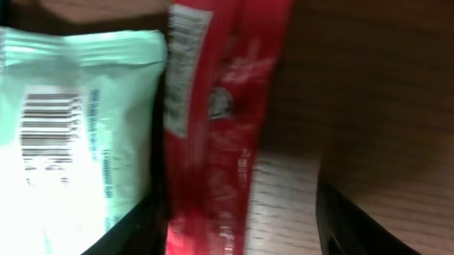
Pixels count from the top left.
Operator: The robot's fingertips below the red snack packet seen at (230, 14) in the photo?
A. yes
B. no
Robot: A
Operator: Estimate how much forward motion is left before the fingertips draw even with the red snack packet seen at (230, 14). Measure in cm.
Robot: 0.7 cm
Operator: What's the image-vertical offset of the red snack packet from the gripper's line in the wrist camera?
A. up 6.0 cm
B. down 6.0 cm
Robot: A
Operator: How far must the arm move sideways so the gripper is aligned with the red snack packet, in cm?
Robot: left 0.1 cm
